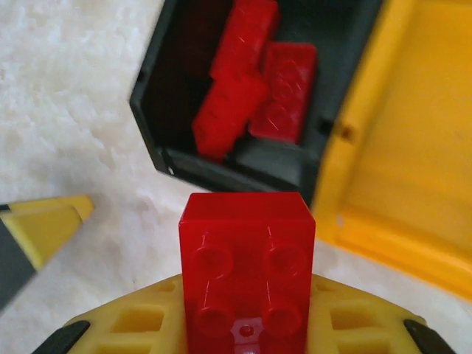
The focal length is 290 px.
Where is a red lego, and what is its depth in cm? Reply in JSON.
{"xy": [248, 243], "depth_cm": 6.4}
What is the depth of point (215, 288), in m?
0.067
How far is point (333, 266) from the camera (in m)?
0.200
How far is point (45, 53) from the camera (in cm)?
32.3
